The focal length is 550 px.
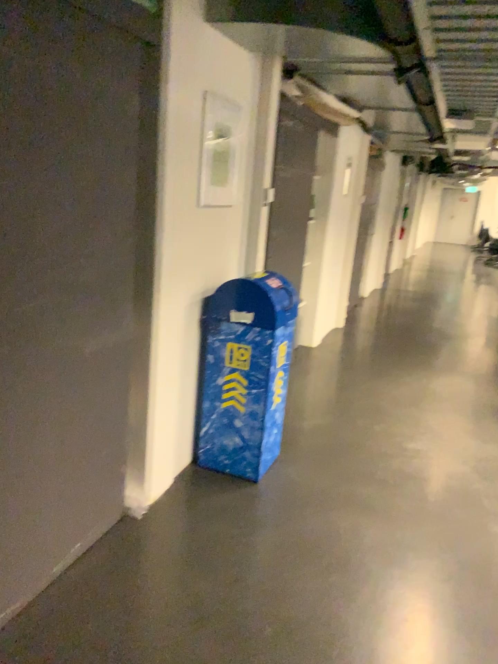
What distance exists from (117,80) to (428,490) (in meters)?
2.55

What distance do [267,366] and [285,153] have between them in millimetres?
1917

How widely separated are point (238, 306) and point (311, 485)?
41.9 inches

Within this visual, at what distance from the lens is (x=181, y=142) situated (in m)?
2.45

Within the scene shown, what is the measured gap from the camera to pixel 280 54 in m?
2.74

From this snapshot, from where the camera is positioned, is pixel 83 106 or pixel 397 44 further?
pixel 397 44

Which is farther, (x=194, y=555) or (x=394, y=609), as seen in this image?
(x=194, y=555)

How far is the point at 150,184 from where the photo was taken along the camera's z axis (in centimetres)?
235

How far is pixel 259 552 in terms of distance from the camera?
240 cm

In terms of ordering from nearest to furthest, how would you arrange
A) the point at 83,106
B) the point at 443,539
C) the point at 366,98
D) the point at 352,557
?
the point at 83,106, the point at 352,557, the point at 443,539, the point at 366,98

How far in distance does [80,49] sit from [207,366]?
1.60 metres

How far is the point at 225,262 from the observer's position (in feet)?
10.4

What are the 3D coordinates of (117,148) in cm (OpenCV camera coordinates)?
(-50, -67, 209)

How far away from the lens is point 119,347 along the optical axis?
7.81ft

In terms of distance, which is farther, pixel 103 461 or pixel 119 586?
pixel 103 461

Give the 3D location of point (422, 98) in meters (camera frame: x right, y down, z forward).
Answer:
(1.03, -1.33, 3.25)

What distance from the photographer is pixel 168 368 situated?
275 cm

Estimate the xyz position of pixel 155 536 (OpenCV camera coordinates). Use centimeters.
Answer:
(-41, 94, 244)

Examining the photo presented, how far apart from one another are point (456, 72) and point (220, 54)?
1101mm

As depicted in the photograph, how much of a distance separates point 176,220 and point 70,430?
105 centimetres

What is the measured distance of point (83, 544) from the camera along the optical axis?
230 centimetres

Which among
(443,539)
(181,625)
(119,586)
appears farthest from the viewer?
(443,539)

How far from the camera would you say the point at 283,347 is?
3.05 metres
